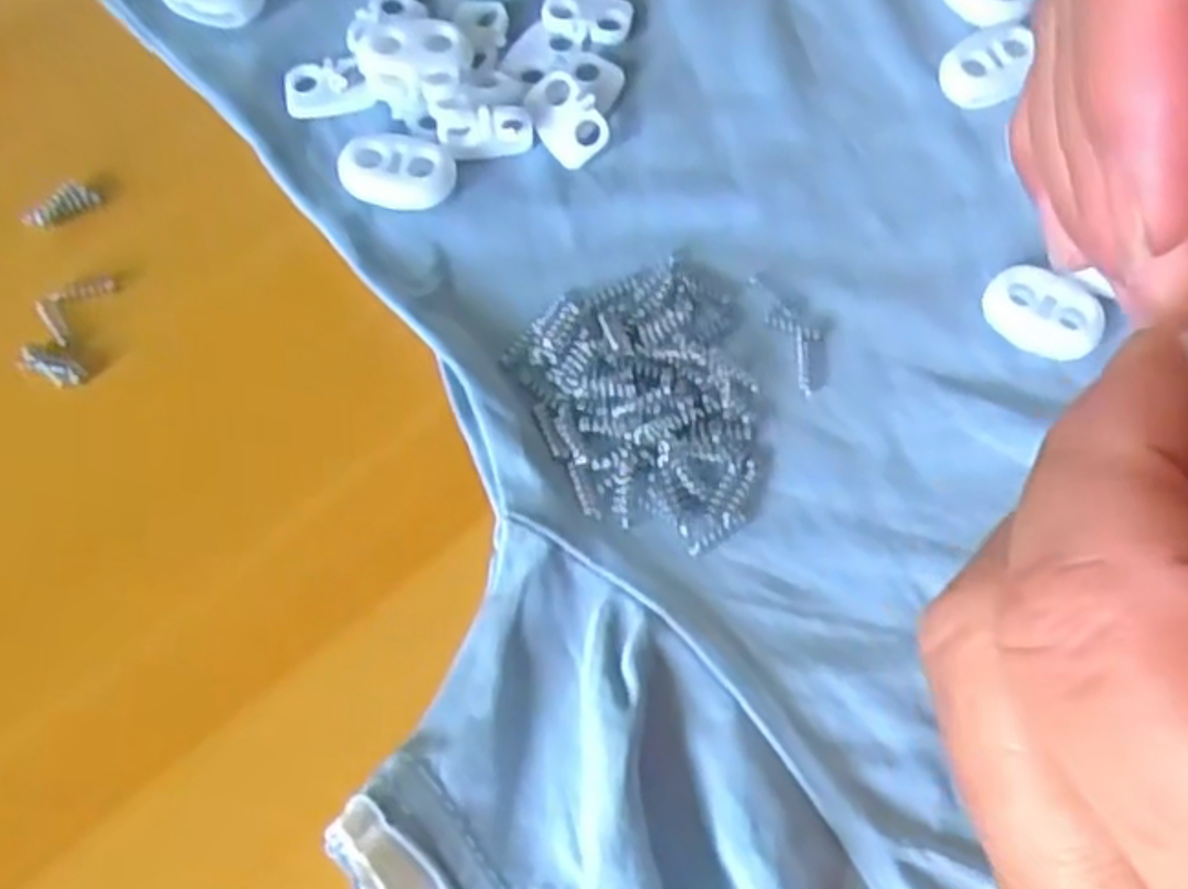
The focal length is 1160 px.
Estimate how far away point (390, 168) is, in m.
0.224
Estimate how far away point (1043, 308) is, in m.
0.210
